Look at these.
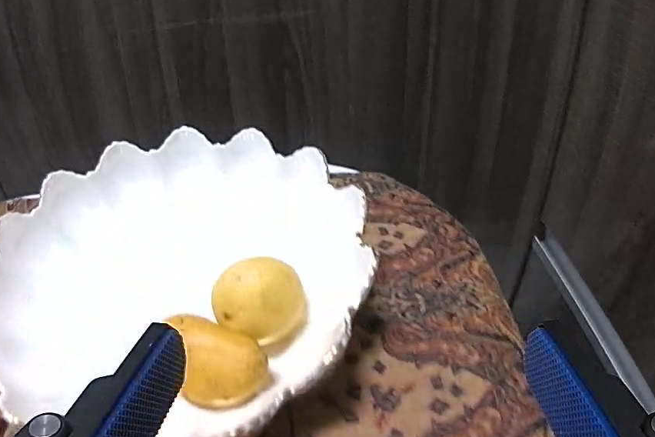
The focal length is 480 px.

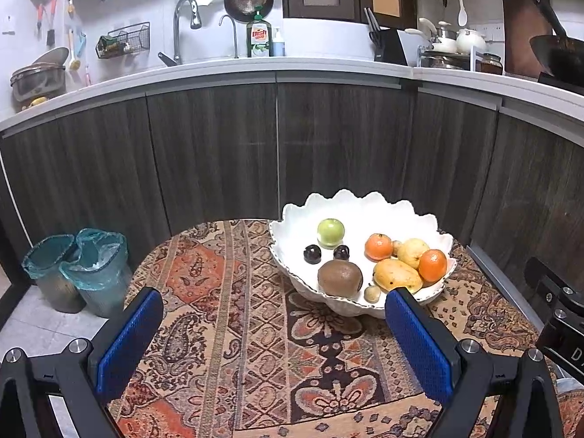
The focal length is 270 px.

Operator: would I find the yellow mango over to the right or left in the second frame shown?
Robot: Right.
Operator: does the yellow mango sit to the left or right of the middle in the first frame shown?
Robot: Left.
